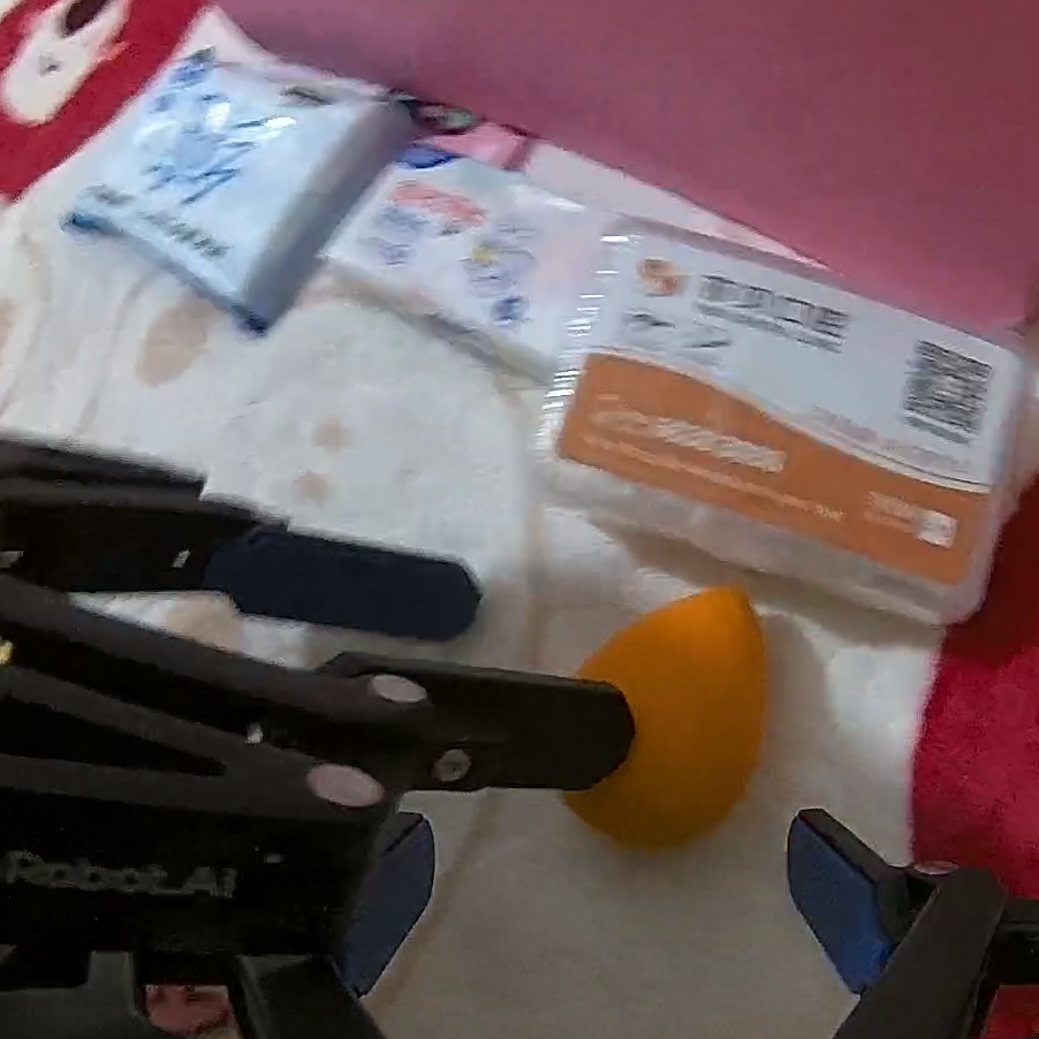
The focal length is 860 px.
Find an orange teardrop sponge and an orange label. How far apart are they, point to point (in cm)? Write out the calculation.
Orange teardrop sponge: pixel (689, 713), depth ≈ 15.3 cm
Orange label: pixel (780, 438), depth ≈ 15.1 cm
Gap in the image plane ≈ 5.2 cm
Depth gap = 15.3 - 15.1 = 0.2 cm
Distance = √(gap in the image plane² + depth gap²) = √(5.2² + 0.2²) = 5.2 cm
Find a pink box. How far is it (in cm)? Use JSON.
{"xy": [734, 68], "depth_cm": 13.5}
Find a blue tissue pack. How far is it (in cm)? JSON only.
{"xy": [227, 171], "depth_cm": 22.0}
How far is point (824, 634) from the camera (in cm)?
17.5
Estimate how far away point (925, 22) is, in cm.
9.5
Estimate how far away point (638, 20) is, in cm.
13.5
